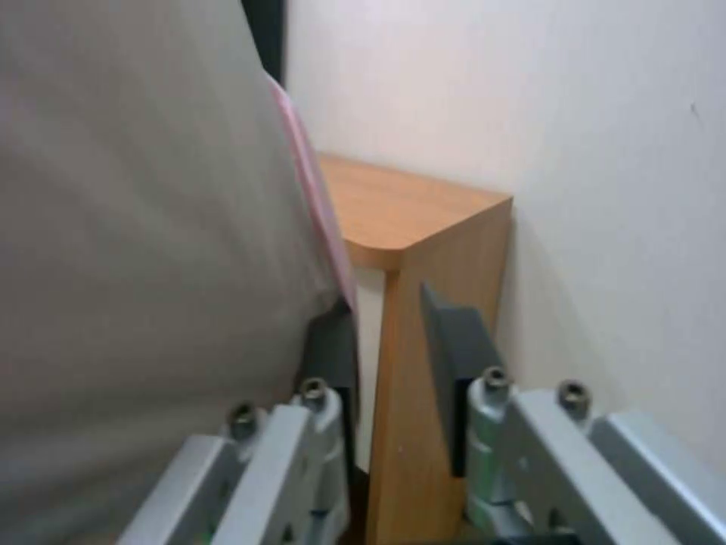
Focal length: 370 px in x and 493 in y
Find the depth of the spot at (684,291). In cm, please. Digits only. 44.1
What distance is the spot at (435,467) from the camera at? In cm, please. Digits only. 49.0
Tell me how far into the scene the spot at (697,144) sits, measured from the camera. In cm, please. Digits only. 41.1
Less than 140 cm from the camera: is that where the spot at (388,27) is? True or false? True
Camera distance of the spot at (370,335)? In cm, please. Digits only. 30.6
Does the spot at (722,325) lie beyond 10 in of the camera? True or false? True
